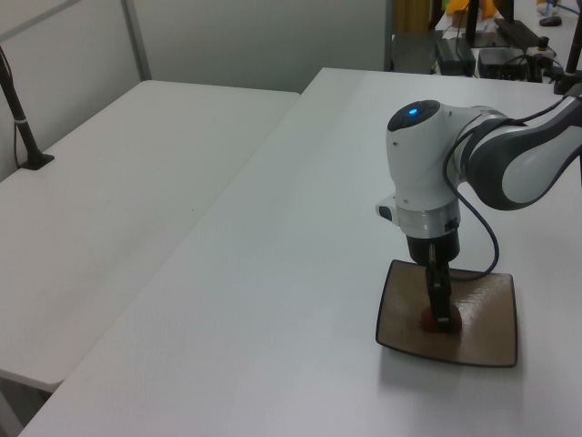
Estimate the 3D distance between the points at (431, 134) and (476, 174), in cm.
7.7
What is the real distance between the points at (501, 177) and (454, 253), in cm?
18.5
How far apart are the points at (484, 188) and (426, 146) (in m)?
0.09
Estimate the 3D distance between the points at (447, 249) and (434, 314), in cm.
9.9
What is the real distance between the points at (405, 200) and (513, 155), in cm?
16.5
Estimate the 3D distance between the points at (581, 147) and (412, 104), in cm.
21.3
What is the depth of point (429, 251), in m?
0.80
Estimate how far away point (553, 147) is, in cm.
64.9
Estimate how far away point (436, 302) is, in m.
0.81
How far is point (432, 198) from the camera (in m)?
0.75
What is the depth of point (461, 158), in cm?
72.3
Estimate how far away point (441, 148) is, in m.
0.72
